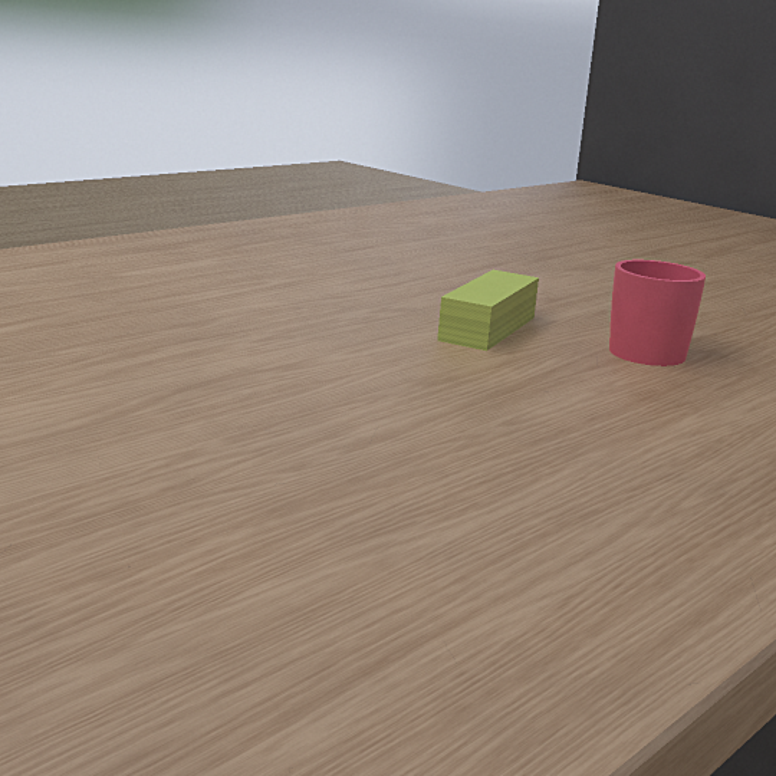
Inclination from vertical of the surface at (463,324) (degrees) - 0°
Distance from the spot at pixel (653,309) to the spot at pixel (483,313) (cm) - 8.2 centimeters
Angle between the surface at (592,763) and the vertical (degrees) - 90°
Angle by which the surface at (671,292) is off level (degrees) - 88°
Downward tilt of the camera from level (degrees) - 19°
